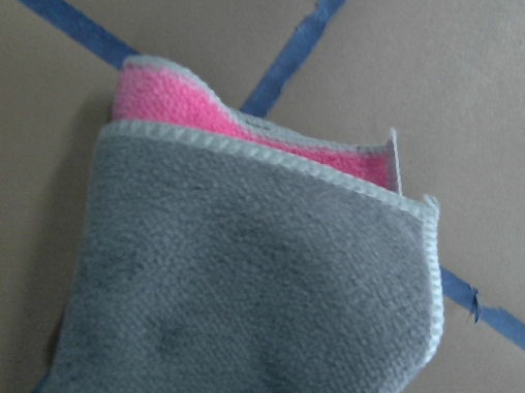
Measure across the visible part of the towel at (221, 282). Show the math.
Actual size ~ 12.7 cm
Endpoints: (81, 246), (440, 339)
Size in pixels = sqrt((440 - 81)**2 + (339 - 246)**2) = 371 px
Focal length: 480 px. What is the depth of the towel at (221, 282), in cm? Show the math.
Depth = focal length * actual size / size in pixels = 480 * 12.7 / 371 = 16.4 cm
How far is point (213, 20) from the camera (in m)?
0.191
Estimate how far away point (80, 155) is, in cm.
17.9
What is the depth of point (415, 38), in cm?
20.9
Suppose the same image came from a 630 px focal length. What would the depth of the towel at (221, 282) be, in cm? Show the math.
Depth = focal length * actual size / size in pixels = 630 * 12.7 / 371 = 21.6 cm
